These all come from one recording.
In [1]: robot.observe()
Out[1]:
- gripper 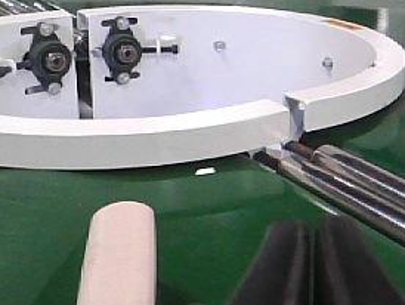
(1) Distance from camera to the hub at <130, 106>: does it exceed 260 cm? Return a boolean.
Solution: False
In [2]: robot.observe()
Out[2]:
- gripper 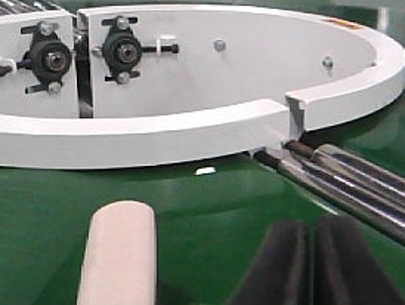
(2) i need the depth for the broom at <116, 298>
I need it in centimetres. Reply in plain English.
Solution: The distance between the camera and the broom at <116, 298> comes out to 37.3 cm.
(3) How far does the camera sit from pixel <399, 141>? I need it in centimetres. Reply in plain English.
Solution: From where the picture was taken, pixel <399, 141> is about 72.2 cm away.
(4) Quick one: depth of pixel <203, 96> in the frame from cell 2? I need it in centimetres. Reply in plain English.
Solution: The camera is separated from pixel <203, 96> in the frame from cell 2 by 118.9 cm.
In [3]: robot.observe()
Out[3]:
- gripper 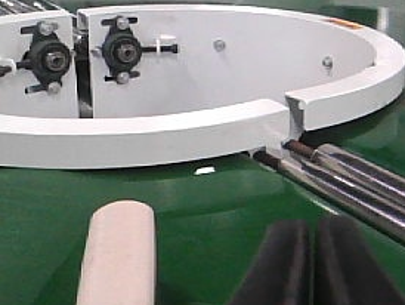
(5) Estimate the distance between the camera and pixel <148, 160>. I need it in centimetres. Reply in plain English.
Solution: Pixel <148, 160> is at a depth of 65.0 cm.
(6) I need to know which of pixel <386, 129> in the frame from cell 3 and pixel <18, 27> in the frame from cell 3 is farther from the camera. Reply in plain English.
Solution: Between pixel <18, 27> in the frame from cell 3 and pixel <386, 129> in the frame from cell 3, the one that lies farther from the camera is pixel <18, 27> in the frame from cell 3.
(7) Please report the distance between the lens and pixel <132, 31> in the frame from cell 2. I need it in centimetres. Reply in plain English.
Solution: Pixel <132, 31> in the frame from cell 2 lies at roughly 115.6 cm from the camera.
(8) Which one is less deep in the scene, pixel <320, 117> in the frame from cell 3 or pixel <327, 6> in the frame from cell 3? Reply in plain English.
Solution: Of pixel <320, 117> in the frame from cell 3 and pixel <327, 6> in the frame from cell 3, the shallower in depth is pixel <320, 117> in the frame from cell 3.
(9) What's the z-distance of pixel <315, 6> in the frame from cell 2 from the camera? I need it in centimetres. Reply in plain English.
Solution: Looking through the camera, pixel <315, 6> in the frame from cell 2 is about 142.5 cm away.
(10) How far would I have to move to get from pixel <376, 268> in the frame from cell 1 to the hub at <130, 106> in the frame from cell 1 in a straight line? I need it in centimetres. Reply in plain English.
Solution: The 3D distance between pixel <376, 268> in the frame from cell 1 and the hub at <130, 106> in the frame from cell 1 comes to 110.3 cm.
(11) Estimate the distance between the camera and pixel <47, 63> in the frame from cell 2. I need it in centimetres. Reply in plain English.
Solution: The photo places pixel <47, 63> in the frame from cell 2 at a depth of 108.5 cm.
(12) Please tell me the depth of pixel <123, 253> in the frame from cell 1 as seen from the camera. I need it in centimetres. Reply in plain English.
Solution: Along the camera's viewing axis, pixel <123, 253> in the frame from cell 1 is 41.5 cm out.
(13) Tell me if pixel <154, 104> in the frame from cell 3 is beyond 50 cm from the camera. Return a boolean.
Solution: True
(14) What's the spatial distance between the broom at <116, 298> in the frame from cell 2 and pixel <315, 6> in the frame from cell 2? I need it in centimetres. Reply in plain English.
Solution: The broom at <116, 298> in the frame from cell 2 and pixel <315, 6> in the frame from cell 2 sit about 114.3 cm from each other.
